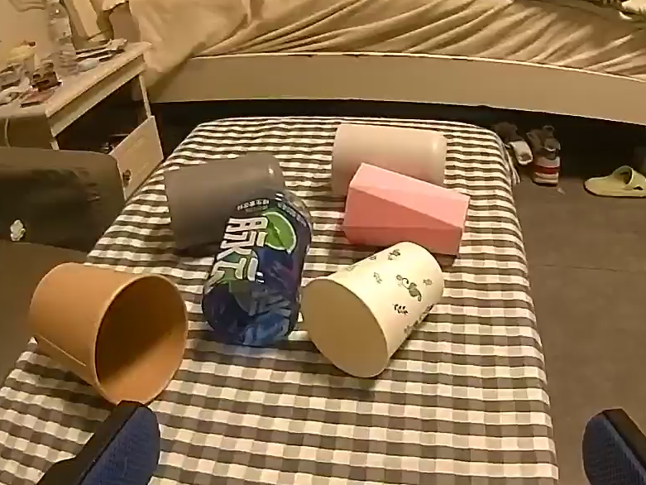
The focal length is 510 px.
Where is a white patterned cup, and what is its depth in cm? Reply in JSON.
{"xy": [374, 305], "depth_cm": 29.9}
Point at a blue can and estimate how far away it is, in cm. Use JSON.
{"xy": [257, 276], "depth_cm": 31.6}
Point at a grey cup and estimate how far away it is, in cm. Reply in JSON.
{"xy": [216, 194], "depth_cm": 41.1}
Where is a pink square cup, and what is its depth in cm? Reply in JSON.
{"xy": [403, 206], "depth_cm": 40.3}
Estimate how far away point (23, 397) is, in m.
0.30
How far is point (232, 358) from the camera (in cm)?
34.7
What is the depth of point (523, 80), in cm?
128.6
